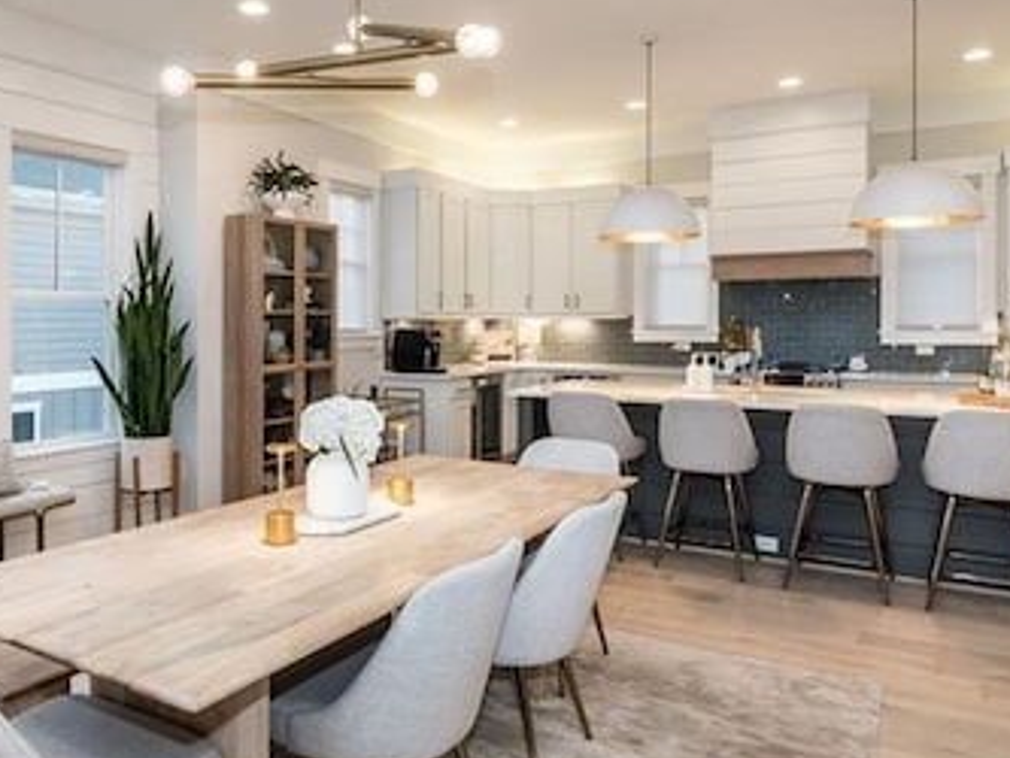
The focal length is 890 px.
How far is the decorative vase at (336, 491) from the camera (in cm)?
258.2
